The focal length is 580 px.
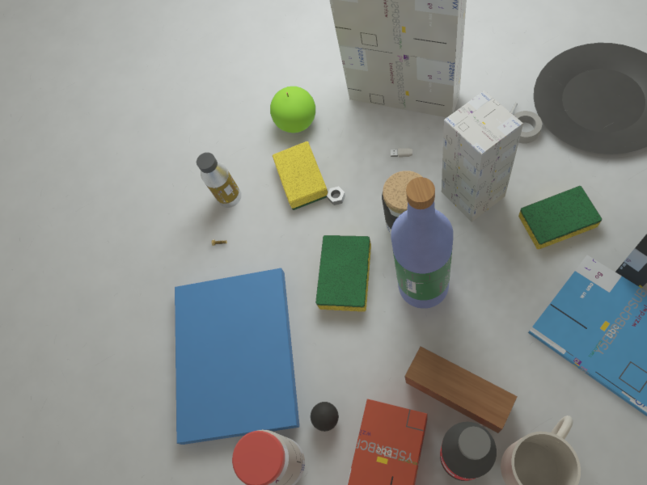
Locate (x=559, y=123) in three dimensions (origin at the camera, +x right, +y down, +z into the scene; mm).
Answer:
(383, -194, 934)

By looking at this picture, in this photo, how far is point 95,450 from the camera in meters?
0.859

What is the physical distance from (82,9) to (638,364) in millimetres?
1255

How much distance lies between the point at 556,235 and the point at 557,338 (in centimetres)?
15.1

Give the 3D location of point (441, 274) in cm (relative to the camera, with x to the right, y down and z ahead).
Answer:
(15.4, 4.2, 75.1)

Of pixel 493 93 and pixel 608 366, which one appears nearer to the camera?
pixel 608 366

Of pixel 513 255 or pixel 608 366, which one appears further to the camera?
pixel 513 255

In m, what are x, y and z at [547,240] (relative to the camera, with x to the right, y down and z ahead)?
(0.328, -0.003, 0.844)

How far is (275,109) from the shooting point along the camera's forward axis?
97.7 cm

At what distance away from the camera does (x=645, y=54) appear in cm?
95.5

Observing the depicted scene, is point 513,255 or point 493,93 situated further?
point 493,93

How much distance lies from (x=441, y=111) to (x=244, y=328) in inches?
19.19

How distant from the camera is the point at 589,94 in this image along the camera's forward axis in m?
0.954

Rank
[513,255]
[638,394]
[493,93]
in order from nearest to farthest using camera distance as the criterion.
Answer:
1. [638,394]
2. [513,255]
3. [493,93]

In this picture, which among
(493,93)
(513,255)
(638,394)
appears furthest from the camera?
(493,93)

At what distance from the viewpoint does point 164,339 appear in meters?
0.911

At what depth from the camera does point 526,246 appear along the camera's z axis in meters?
0.873

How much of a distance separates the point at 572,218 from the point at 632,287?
12.5 centimetres

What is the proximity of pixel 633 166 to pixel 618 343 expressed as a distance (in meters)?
0.291

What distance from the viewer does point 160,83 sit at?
112.9 centimetres

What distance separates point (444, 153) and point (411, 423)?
37.4 cm

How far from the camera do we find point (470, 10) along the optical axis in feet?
3.519

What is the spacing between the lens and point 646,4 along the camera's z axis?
3.319 ft
